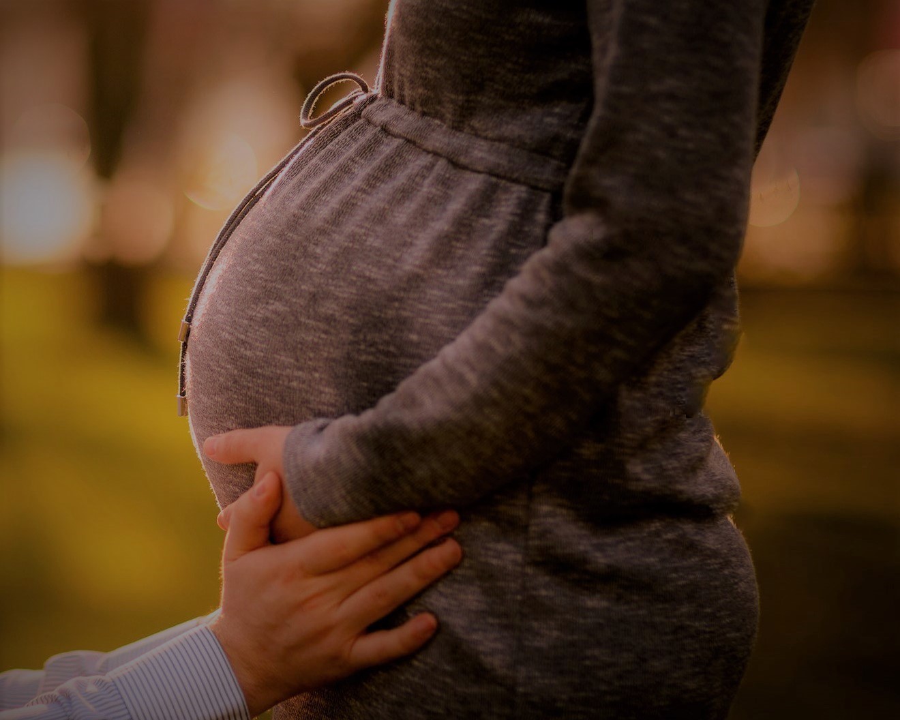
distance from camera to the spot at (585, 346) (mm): 668
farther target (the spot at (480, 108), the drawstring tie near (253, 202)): drawstring tie near (253, 202)
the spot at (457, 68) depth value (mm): 754
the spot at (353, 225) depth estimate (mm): 757
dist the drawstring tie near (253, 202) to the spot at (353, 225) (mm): 151
